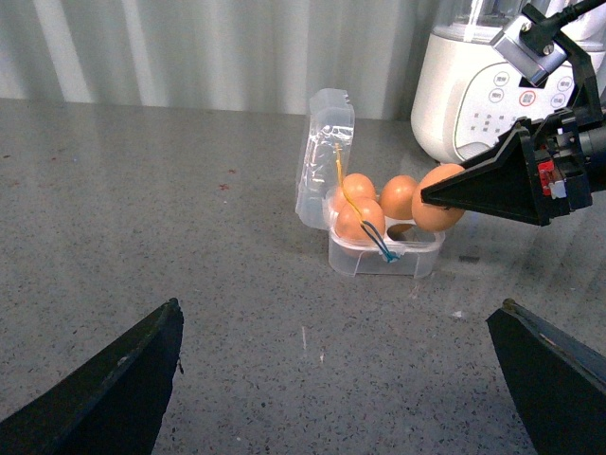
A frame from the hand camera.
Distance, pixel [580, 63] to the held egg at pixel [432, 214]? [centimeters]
13.3 centimetres

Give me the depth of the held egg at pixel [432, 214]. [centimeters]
30.4 centimetres

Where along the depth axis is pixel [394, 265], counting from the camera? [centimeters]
32.3 centimetres

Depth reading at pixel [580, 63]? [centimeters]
22.6 centimetres

